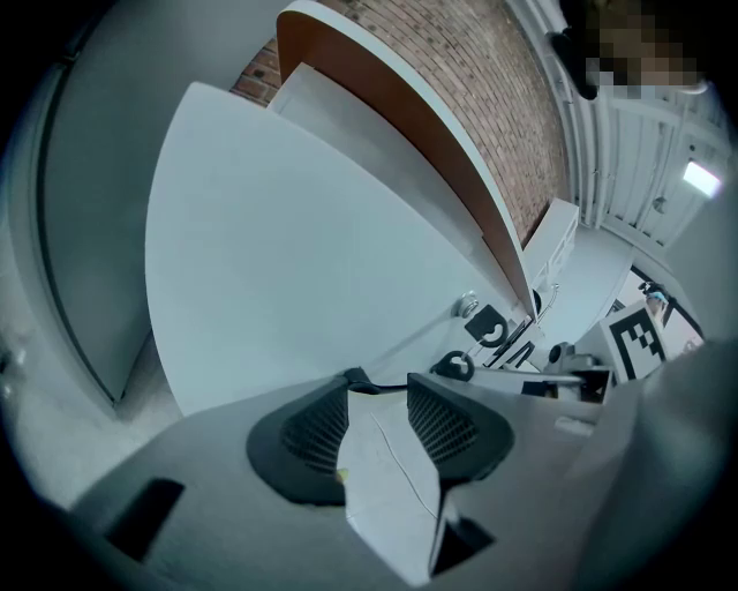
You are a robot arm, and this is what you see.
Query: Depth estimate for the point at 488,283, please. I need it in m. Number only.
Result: 0.371
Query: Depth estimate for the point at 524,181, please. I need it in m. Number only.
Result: 0.903
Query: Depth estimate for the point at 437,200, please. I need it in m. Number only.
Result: 0.184
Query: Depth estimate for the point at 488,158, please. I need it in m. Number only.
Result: 0.717
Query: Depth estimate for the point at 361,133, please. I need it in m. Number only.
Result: 0.118
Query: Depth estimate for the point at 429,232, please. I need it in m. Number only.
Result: 0.208
